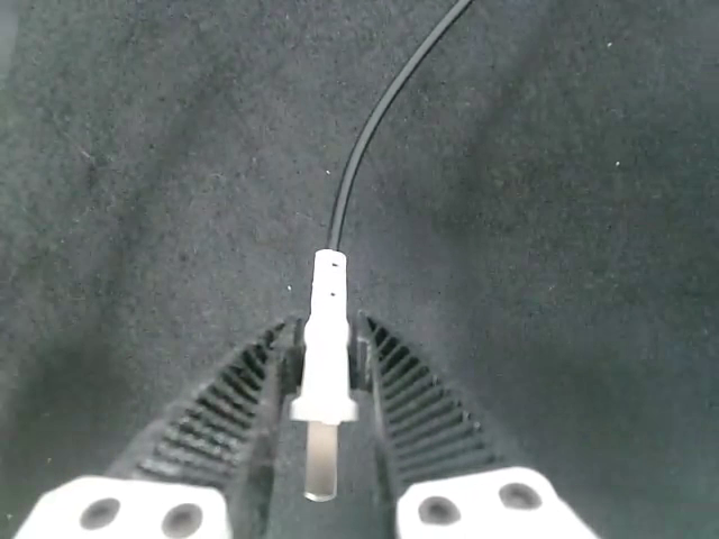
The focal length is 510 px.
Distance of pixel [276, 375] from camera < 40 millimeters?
no
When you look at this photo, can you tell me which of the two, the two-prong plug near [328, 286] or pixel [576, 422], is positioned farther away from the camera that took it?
pixel [576, 422]
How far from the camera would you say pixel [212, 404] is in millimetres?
94 millimeters
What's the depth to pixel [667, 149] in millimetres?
170 millimeters
